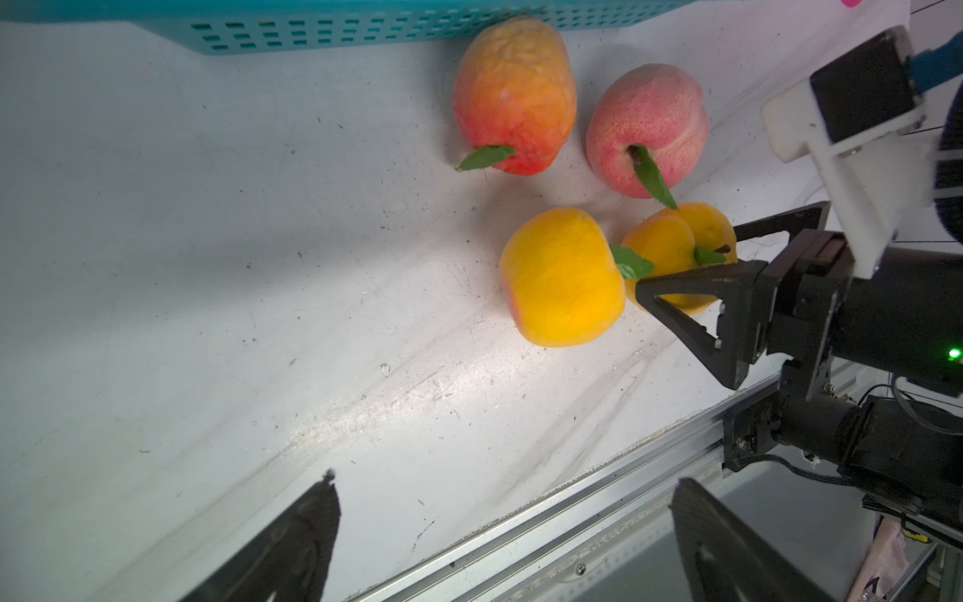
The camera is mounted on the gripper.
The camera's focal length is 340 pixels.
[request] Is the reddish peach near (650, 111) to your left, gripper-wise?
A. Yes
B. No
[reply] B
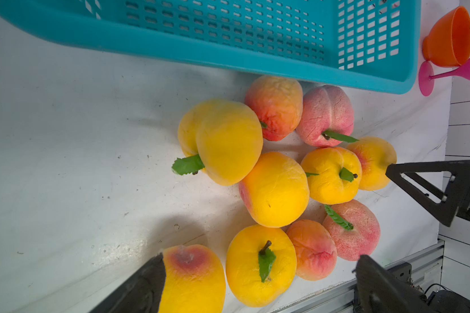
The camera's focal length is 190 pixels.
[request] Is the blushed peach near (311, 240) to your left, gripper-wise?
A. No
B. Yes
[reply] A
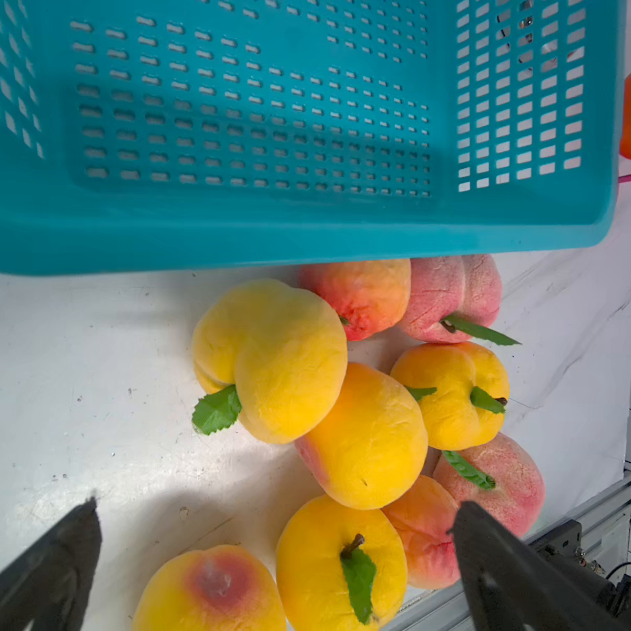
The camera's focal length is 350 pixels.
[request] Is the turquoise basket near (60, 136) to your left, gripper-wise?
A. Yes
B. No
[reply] A
